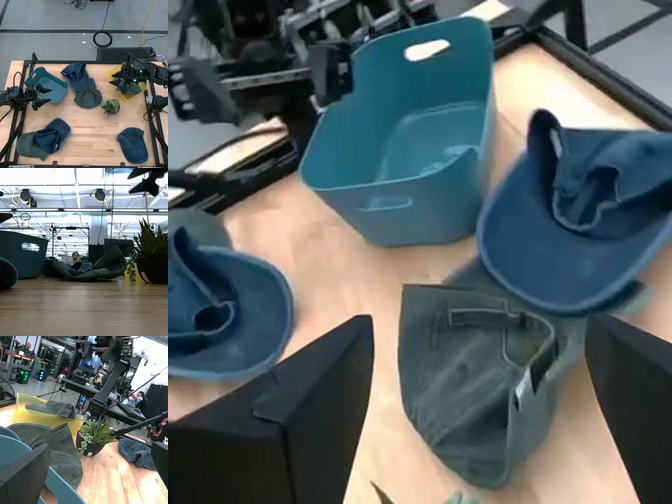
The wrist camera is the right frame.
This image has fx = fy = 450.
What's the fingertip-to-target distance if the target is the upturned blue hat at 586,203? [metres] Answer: My estimate: 0.381 m.
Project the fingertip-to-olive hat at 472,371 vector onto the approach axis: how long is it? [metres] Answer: About 0.231 m.
